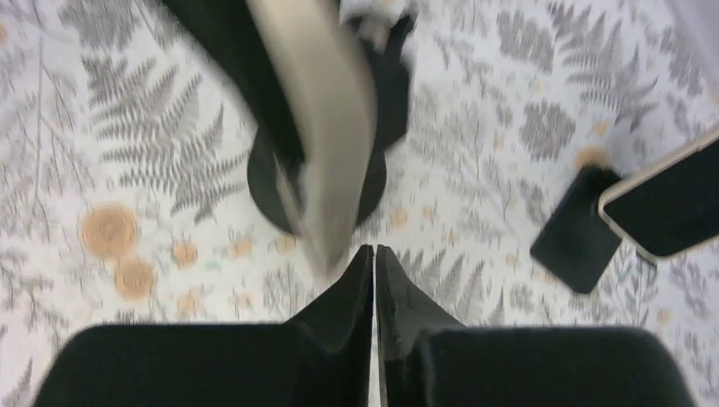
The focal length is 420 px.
Would you say the spot at <91, 185> is behind the spot at <674, 20>, depth-wise, from the camera's view? (yes/no) Answer: No
At what distance from the camera does the spot at <121, 10> appear? Answer: 34.4 cm
I'm wondering how far the spot at <121, 10> is from the spot at <674, 20>. Answer: 54.5 cm
In this photo, does the spot at <335, 98> lie less than 20 cm from the point the shot was taken from? (yes/no) Answer: Yes
Compute the norm of the vector from the spot at <119, 213> to the spot at <335, 98>. Answer: 31.3 cm
Compute the depth of the spot at <119, 213> in camera coordinates. Answer: 32.7 cm
